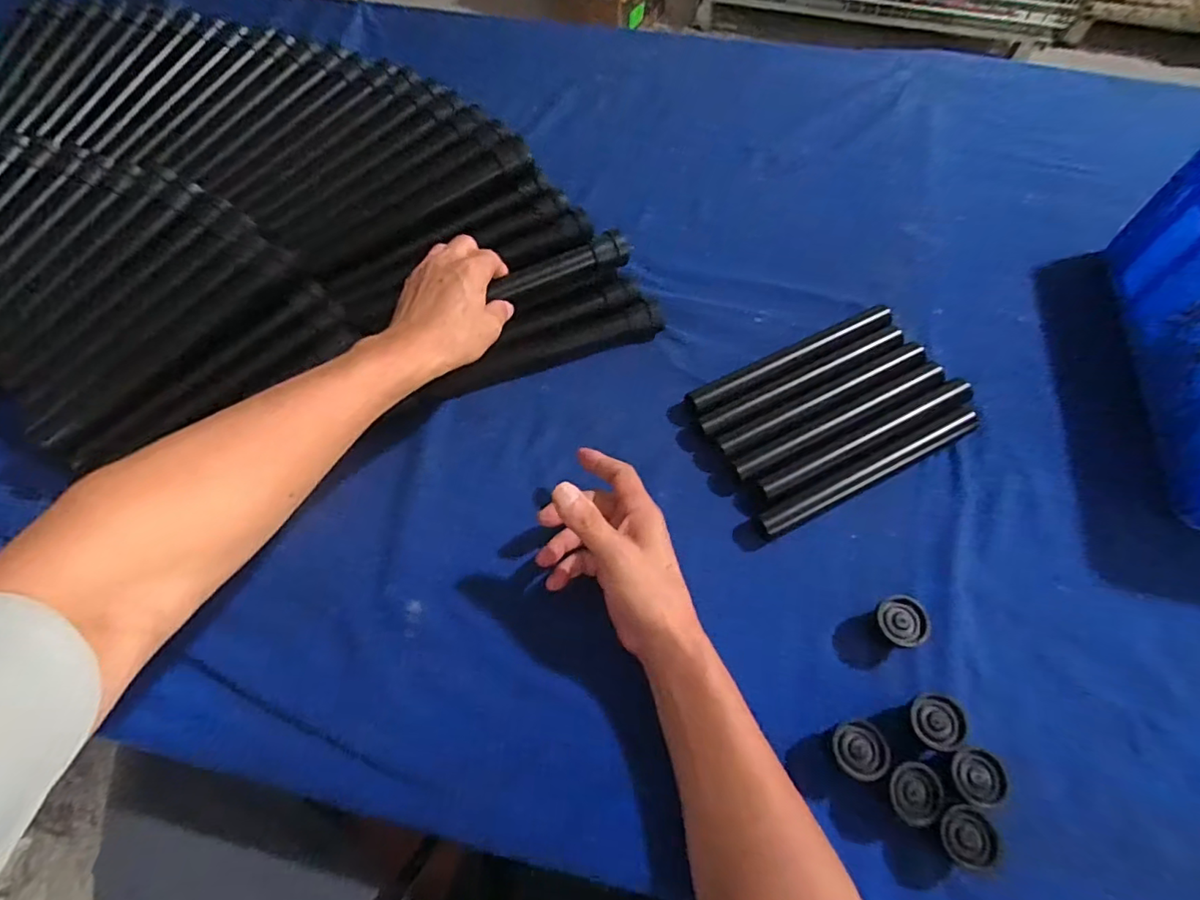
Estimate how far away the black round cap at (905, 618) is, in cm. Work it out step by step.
Endpoints: (875, 622), (930, 622)
True size ≈ 4.2 cm
Apparent size = 930 - 875 = 55 px
Focal length ≈ 560 px
Depth = focal length * true size / apparent size = 560 * 4.2 / 55 = 42.8 cm
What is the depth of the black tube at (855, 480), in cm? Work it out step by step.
Endpoints: (760, 529), (976, 413)
True size ≈ 20.7 cm
Apparent size = sqrt((976 - 760)^2 + (529 - 413)^2) = 245 px
Depth = focal length * true size / apparent size = 560 * 20.7 / 245 = 47.3 cm
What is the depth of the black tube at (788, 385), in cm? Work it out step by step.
Endpoints: (703, 430), (900, 332)
True size ≈ 20.3 cm
Apparent size = sqrt((900 - 703)^2 + (430 - 332)^2) = 220 px
Depth = focal length * true size / apparent size = 560 * 20.3 / 220 = 51.7 cm
